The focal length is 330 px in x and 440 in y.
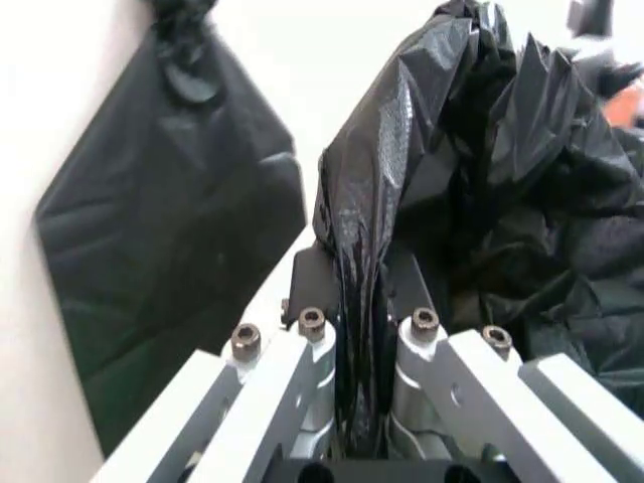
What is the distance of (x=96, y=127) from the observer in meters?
0.293

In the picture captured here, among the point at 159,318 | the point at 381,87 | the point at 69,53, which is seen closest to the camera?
the point at 381,87

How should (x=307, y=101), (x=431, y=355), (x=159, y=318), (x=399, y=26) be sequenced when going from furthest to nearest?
(x=399, y=26) → (x=307, y=101) → (x=159, y=318) → (x=431, y=355)

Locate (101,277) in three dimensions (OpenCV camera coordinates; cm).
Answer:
(-20.8, 2.3, 30.9)

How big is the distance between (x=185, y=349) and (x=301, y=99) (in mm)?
294

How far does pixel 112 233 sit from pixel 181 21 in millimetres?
165

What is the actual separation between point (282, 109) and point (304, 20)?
96 mm

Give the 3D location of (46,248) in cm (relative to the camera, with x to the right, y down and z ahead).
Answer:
(-23.7, 0.2, 28.1)

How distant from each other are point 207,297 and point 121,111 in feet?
0.571

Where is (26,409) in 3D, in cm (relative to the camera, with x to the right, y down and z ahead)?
(-26.9, 11.3, 29.8)

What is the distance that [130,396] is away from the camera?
341 mm

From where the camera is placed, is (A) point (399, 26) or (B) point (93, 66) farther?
(A) point (399, 26)

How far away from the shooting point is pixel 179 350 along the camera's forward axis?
0.373 m

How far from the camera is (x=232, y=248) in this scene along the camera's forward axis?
1.327 feet

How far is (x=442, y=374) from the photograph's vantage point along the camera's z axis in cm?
7.7

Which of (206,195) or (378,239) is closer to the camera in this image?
(378,239)

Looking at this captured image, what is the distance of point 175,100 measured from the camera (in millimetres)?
330

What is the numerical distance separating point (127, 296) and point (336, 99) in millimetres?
360

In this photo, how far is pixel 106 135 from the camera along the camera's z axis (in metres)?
0.297

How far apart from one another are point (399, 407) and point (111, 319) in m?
0.323

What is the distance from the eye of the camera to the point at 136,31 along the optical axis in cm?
30.9

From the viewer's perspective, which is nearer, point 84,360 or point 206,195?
point 84,360

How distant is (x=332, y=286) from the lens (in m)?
0.102
